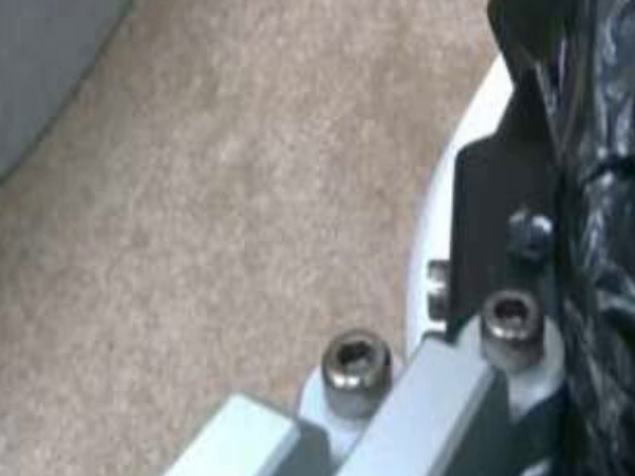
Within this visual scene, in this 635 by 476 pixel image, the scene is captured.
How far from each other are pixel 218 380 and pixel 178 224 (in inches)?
2.93

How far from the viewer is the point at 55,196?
18.84 inches

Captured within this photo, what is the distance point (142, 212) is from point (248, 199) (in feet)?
0.198

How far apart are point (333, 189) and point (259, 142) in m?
0.051

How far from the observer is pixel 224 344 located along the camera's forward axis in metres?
0.444

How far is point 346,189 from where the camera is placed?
464 mm

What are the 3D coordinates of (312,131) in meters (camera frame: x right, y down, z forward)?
(-0.002, -0.050, 0.477)

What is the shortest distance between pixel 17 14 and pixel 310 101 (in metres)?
0.162

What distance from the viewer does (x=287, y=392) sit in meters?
0.434

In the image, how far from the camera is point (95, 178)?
479 mm

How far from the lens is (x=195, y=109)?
48.6 cm

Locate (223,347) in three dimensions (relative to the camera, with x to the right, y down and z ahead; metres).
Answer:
(-0.049, 0.044, 0.444)

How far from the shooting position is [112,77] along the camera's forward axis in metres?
0.500

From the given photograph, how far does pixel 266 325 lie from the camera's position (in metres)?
0.445

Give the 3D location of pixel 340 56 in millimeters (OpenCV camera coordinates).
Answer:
(15, -88, 491)

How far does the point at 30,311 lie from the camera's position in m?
0.460
